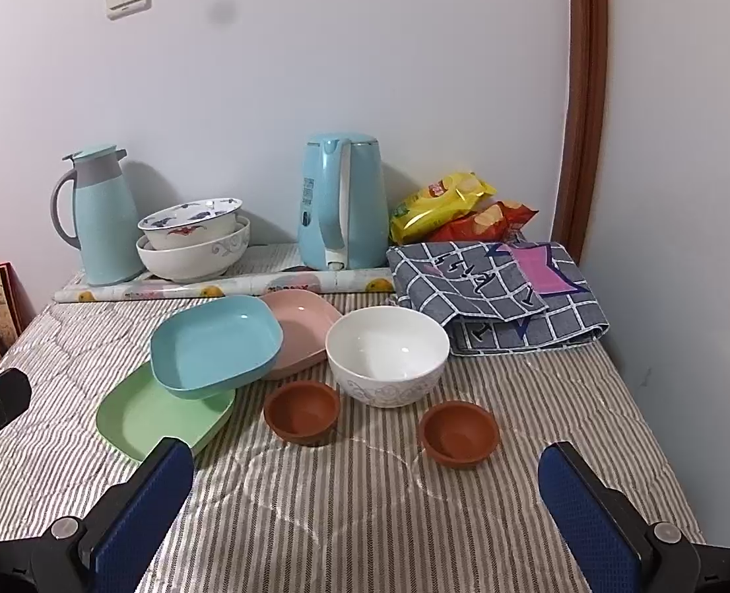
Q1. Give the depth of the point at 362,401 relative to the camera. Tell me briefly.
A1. 378mm from the camera.

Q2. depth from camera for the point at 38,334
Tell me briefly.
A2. I'd say 511mm.

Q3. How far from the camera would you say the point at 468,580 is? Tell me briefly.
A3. About 243mm from the camera.

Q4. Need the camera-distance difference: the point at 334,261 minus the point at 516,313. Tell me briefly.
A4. 113mm more distance.

